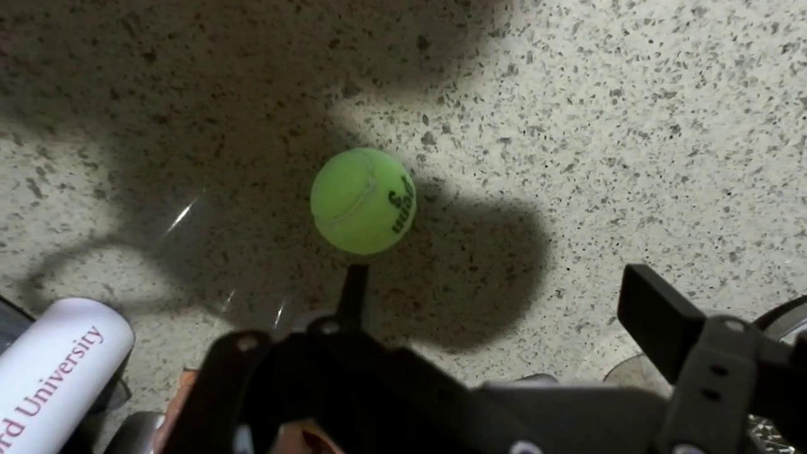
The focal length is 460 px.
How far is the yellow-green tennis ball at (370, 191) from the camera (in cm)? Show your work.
Actual size ≈ 6.4 cm
Edge pixels: (330, 242), (395, 161)
Apparent size = √((395 - 330)² + (242 - 161)²) = 104 px
Distance from the camera = focal length × actual size / apparent size = 460 × 6.4 / 104 = 28.3 cm
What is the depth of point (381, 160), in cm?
27.9
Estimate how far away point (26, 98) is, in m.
0.301
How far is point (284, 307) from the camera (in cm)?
39.0
